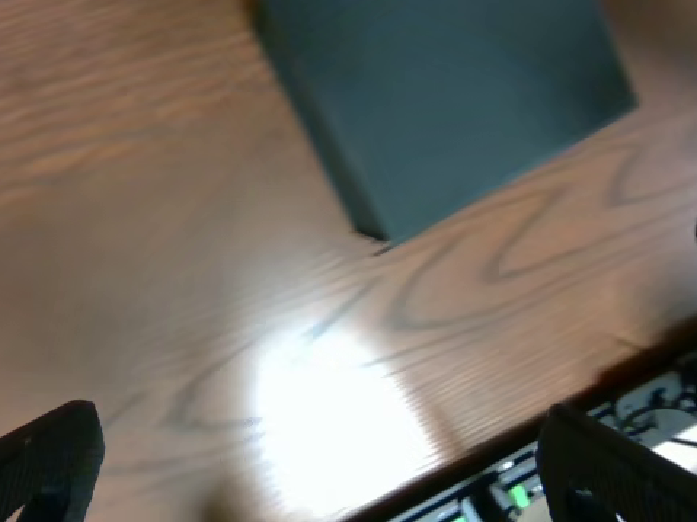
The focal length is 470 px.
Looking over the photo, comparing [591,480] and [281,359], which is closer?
[591,480]

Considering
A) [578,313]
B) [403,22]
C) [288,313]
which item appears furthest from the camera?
[578,313]

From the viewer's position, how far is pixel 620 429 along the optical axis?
18.30 inches

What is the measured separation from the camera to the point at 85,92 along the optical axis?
1.117 ft

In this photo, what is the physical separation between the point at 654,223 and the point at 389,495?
36.5cm

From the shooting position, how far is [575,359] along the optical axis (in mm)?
476

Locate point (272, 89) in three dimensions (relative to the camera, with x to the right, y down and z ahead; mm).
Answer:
(-61, -137, 373)

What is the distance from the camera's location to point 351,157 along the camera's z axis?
312 mm

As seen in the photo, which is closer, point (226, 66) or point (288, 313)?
point (226, 66)

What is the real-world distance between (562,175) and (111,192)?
0.389 metres

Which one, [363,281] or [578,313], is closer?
[363,281]

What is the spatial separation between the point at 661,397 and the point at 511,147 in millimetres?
312

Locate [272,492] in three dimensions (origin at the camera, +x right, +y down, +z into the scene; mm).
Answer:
(-69, 209, 422)

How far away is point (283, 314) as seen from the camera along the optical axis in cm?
40.1

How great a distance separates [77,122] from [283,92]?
0.520ft

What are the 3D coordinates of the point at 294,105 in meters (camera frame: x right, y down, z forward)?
(-0.044, -0.125, 0.378)

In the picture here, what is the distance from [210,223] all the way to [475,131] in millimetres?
211

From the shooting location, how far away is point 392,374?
1.419 ft

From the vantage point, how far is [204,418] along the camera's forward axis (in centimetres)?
39.8

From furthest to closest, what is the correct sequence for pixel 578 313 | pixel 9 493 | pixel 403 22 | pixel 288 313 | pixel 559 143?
1. pixel 578 313
2. pixel 288 313
3. pixel 559 143
4. pixel 403 22
5. pixel 9 493

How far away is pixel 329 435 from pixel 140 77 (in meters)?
0.338

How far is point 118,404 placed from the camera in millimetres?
379

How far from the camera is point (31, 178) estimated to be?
0.340 metres
